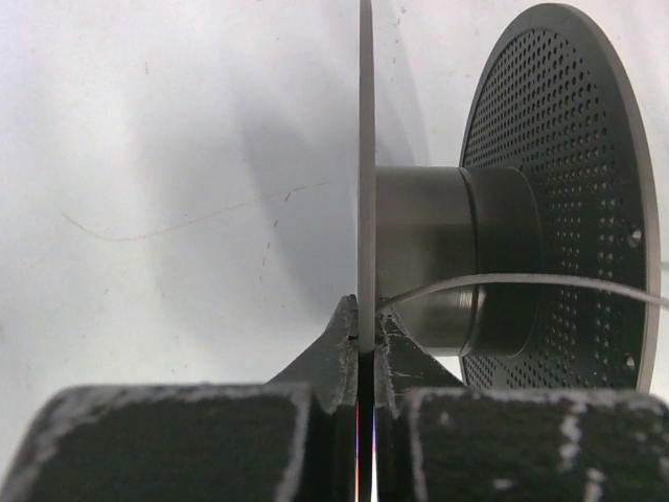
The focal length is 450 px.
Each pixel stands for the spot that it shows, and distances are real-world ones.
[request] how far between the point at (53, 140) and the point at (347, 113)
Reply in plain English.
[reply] As the crow flies, the point at (53, 140) to the point at (347, 113) is 0.190m.
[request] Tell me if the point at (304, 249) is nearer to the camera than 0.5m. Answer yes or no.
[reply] yes
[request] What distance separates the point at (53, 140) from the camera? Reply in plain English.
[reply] From the lens, the point at (53, 140) is about 0.301m away.
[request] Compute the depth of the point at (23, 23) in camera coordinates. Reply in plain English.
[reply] From where the picture was taken, the point at (23, 23) is about 0.310m away.
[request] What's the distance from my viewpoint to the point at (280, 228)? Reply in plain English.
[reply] Seen from the camera, the point at (280, 228) lies at a depth of 0.303m.
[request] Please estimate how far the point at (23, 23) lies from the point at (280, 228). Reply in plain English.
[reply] In the real scene, the point at (23, 23) and the point at (280, 228) are separated by 0.214m, point to point.
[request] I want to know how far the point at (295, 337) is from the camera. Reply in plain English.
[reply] The point at (295, 337) has a depth from the camera of 0.294m.
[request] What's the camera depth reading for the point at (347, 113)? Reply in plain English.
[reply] Looking through the camera, the point at (347, 113) is about 0.318m away.
